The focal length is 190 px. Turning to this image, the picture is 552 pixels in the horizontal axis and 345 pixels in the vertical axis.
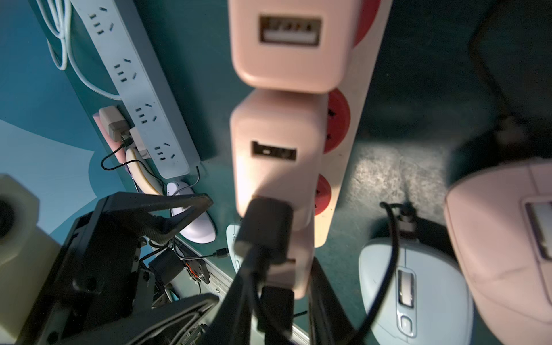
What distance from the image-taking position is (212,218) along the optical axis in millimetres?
297

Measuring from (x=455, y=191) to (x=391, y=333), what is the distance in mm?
98

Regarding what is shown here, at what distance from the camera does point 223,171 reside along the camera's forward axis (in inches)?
8.91

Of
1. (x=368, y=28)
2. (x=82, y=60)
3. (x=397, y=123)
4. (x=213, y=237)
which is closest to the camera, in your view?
(x=368, y=28)

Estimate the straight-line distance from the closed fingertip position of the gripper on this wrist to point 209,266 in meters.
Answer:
0.373

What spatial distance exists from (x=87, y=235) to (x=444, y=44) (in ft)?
0.773

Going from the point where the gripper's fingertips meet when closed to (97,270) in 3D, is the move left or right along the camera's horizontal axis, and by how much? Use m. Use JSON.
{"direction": "left", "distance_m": 0.127}

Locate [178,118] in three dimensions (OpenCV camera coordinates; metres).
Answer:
(-0.108, -0.046, 0.216)

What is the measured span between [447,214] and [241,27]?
0.375ft

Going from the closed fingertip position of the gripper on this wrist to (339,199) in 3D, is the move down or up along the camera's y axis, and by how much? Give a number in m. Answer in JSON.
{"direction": "up", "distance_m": 0.025}

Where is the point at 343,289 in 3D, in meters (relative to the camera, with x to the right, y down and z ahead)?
(0.066, 0.115, 0.188)

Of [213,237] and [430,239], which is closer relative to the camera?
[430,239]

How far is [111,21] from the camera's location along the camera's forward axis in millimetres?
177

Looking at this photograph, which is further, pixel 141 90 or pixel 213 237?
pixel 213 237

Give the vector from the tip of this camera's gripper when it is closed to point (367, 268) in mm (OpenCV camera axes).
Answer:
(55, 13, 32)

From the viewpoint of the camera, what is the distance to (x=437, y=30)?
0.084 metres

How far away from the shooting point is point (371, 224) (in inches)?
5.57

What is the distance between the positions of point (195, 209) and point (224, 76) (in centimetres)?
11.5

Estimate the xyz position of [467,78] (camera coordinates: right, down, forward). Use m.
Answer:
(0.084, -0.035, 0.084)

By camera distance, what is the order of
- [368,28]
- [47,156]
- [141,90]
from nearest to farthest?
[368,28], [141,90], [47,156]

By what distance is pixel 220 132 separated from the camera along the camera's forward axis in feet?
0.658

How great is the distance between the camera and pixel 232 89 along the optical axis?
0.167 metres

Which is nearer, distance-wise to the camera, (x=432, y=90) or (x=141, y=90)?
(x=432, y=90)

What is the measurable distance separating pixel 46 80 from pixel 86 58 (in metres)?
0.252

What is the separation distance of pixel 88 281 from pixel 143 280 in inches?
1.55

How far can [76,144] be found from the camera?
0.517m

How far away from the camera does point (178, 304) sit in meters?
0.120
